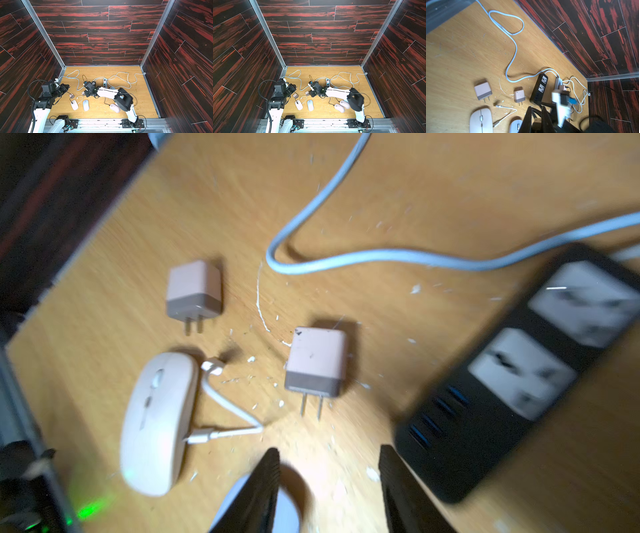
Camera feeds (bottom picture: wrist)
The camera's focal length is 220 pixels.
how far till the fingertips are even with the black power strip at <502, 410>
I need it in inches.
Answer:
1.1 inches more.
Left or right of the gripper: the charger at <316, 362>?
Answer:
Should be left.
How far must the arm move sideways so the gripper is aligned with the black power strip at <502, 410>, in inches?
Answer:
Just about 3.5 inches right.
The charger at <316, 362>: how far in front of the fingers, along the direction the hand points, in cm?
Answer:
About 6.7 centimeters along the axis.
